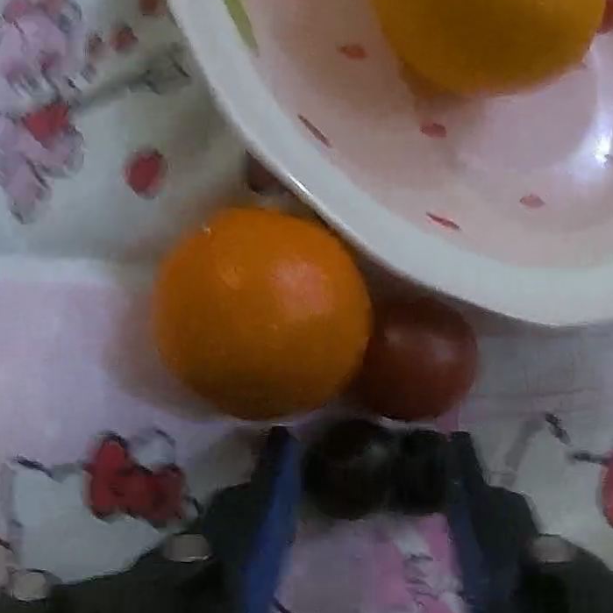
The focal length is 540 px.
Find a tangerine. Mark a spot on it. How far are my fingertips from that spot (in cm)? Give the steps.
Where the fingertips would meet: at (364, 450), depth ≈ 13.1 cm
Tangerine: at (263, 311), depth ≈ 9.1 cm
Forward = object depth − fingertip depth = 9.1 − 13.1 = -4.0 cm
Right of the fingertips ≈ -1.7 cm
Down from the fingertips ≈ -3.4 cm
Total distance = √(forward² + right² + down²) = √((-4.0)² + (-1.7)² + (-3.4)²) = 5.5 cm
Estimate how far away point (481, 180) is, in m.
0.146
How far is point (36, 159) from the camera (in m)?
0.097
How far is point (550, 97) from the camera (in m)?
0.159
